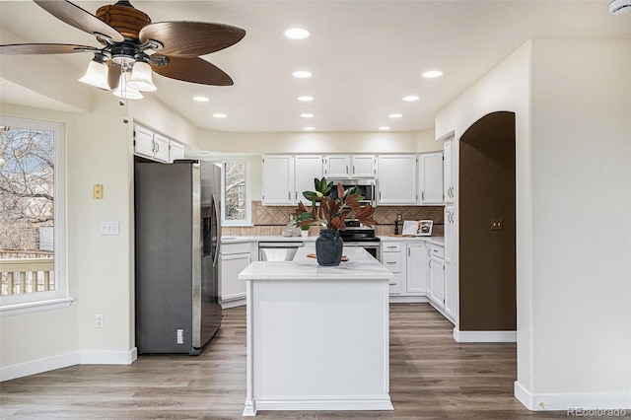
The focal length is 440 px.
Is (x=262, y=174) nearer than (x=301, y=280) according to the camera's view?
No

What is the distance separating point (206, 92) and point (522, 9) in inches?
104

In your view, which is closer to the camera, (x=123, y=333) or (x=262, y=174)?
(x=123, y=333)

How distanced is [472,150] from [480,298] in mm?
1417

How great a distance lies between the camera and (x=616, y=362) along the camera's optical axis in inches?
107

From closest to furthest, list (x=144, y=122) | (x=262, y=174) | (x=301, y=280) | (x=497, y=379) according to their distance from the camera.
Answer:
(x=301, y=280) → (x=497, y=379) → (x=144, y=122) → (x=262, y=174)

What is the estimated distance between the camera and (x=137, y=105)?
376cm

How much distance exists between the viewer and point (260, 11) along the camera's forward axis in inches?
90.7

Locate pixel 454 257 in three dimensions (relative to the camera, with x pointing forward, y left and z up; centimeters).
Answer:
(433, -138, -47)

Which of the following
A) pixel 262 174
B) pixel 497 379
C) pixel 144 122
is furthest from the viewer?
pixel 262 174

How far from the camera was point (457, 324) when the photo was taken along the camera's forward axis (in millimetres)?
4223

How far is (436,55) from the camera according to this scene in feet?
9.76

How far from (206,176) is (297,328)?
1.93 meters

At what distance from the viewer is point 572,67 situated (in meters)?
2.72

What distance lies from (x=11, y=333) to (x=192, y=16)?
270cm

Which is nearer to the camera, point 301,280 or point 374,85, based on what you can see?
point 301,280

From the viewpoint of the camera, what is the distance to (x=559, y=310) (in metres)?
2.73

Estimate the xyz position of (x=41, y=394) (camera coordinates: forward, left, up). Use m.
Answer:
(3.00, 1.88, -1.27)

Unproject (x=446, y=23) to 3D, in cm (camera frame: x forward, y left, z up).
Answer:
(244, -73, 105)

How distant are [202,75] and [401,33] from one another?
1.20 m

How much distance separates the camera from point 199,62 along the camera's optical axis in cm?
214

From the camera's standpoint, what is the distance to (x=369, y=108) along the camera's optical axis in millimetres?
4574

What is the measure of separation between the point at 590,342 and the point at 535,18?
6.50 ft
